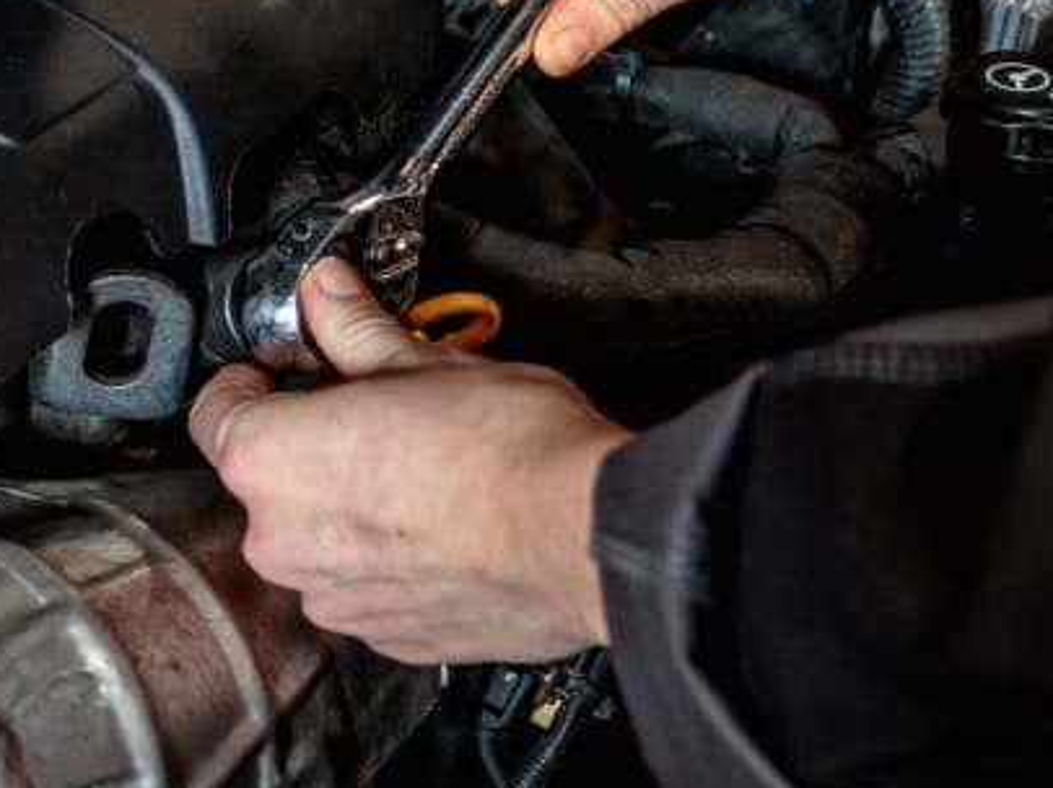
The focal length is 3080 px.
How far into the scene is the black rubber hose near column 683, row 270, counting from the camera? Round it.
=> Approximately 98 cm.
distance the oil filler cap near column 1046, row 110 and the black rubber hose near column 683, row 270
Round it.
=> Approximately 13 cm.
